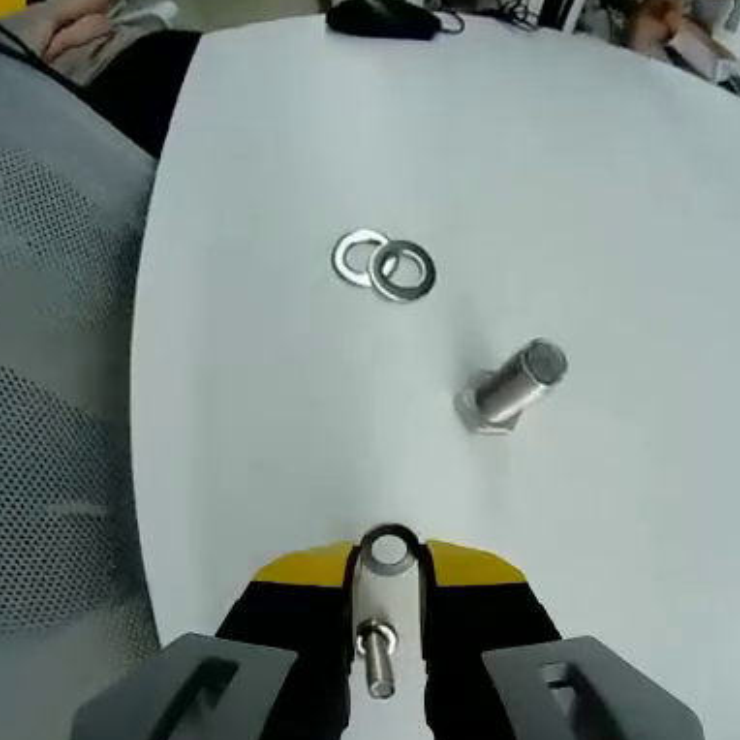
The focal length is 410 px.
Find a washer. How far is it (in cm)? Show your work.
Location: (400, 248)
Endpoints: (367, 271), (434, 271)
Span in the image = 434 - 367 = 67 px
Actual span ≈ 3.8 cm
Depth = focal length · actual span / span in the image = 410 · 3.8 / 67 = 23.3 cm
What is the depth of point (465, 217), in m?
0.239
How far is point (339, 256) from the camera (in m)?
0.224
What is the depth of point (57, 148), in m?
0.174
